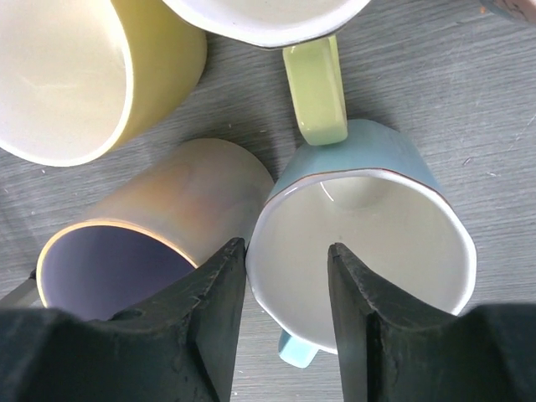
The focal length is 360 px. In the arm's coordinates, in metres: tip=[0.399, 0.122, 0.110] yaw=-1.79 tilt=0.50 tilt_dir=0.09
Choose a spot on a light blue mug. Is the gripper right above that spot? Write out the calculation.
Light blue mug: pixel (355, 197)
Going straight down, the gripper lands at: (285, 248)
Gap right in the picture ~ 0.029 m
Gap up in the picture ~ -0.011 m, ignoring height (the point only appears above the landing spot because of the viewpoint)
Picture right, in the arm's axes = (cos(yaw), sin(yaw)) = (cos(-1.79), sin(-1.79)) = (-0.217, -0.976)
Picture up, in the arm's axes = (-sin(yaw), cos(yaw)) = (0.976, -0.217)
Move = gap right * picture right + gap up * picture up = 0.029 * (-0.217, -0.976) + (-0.011) * (0.976, -0.217) = (-0.017, -0.026) m
Target = tip + move = (0.399, 0.122) + (-0.017, -0.026) = (0.382, 0.096) m
Distance to move = sqrt((-0.017)**2 + (-0.026)**2) = 0.031 m
Lined up (within 0.02 m)? 0.031 >= 0.02, so no
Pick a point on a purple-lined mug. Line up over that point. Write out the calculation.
Purple-lined mug: pixel (152, 230)
Going straight down, the gripper lands at: (285, 248)
Gap right in the picture ~ -0.045 m
Gap up in the picture ~ 0.015 m
Picture right, in the arm's axes = (cos(yaw), sin(yaw)) = (cos(-1.79), sin(-1.79)) = (-0.217, -0.976)
Picture up, in the arm's axes = (-sin(yaw), cos(yaw)) = (0.976, -0.217)
Move = gap right * picture right + gap up * picture up = -0.045 * (-0.217, -0.976) + 0.015 * (0.976, -0.217) = (0.024, 0.041) m
Target = tip + move = (0.399, 0.122) + (0.024, 0.041) = (0.423, 0.163) m
Distance to move = sqrt(0.024**2 + 0.041**2) = 0.048 m
Lined up before the move (within 0.02 m)? 0.048 >= 0.02, so no
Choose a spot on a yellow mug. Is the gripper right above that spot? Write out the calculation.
Yellow mug: pixel (69, 71)
Going straight down, the gripper lands at: (285, 248)
Gap right in the picture ~ -0.108 m
Gap up in the picture ~ 0.066 m
Picture right, in the arm's axes = (cos(yaw), sin(yaw)) = (cos(-1.79), sin(-1.79)) = (-0.217, -0.976)
Picture up, in the arm's axes = (-sin(yaw), cos(yaw)) = (0.976, -0.217)
Move = gap right * picture right + gap up * picture up = -0.108 * (-0.217, -0.976) + 0.066 * (0.976, -0.217) = (0.088, 0.091) m
Target = tip + move = (0.399, 0.122) + (0.088, 0.091) = (0.487, 0.213) m
Distance to move = sqrt(0.088**2 + 0.091**2) = 0.127 m
Lined up (within 0.02 m)? 0.127 >= 0.02, so no
